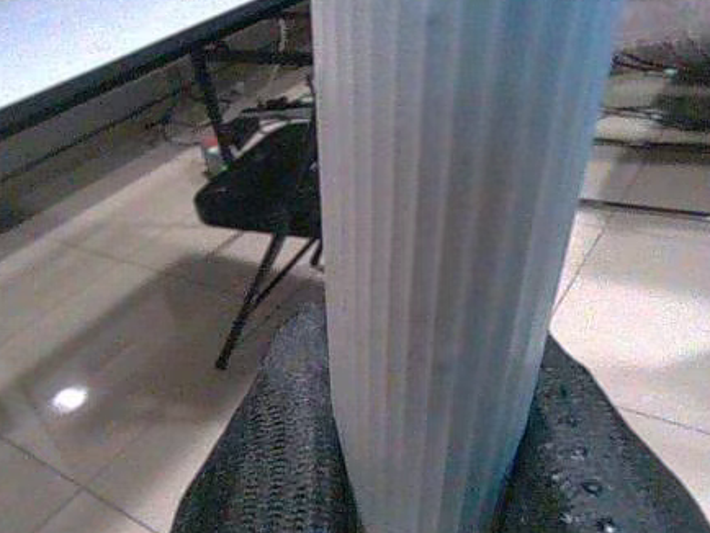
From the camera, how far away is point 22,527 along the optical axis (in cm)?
102.6

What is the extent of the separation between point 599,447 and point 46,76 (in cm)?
73.8

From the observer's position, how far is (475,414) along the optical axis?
62 millimetres

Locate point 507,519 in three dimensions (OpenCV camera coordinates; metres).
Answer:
(0.017, 0.028, 0.072)

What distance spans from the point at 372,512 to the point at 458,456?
0.014 m

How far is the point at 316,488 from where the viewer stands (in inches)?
2.49

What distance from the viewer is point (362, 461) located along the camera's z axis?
68mm

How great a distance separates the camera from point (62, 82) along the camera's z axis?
66.9 centimetres

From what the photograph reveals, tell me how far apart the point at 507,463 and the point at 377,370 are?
0.063 feet

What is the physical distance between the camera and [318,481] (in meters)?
0.064

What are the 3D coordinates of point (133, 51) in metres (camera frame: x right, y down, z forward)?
(-0.240, -0.233, 0.725)

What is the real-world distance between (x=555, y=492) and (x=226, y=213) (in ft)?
3.347

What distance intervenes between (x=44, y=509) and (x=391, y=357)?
1.173 meters

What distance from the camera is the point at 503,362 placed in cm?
6.0

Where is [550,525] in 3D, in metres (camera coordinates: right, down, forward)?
(0.019, 0.025, 0.062)

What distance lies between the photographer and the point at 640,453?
2.66 inches

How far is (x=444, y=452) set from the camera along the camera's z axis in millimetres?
64

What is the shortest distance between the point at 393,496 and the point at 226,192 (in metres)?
1.047
